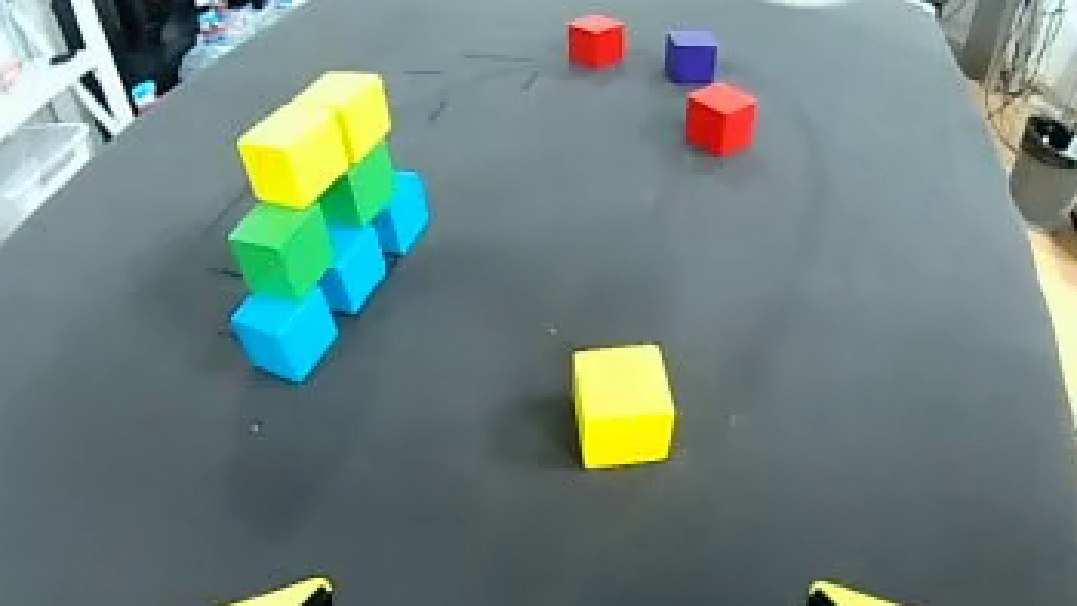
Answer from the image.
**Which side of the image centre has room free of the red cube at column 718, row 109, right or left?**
Left

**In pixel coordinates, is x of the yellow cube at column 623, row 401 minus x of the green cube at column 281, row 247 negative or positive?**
Positive

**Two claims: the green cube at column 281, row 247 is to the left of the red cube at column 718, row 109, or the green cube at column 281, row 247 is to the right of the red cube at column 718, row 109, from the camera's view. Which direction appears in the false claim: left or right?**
Right

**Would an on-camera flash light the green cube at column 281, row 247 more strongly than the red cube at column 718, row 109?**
Yes

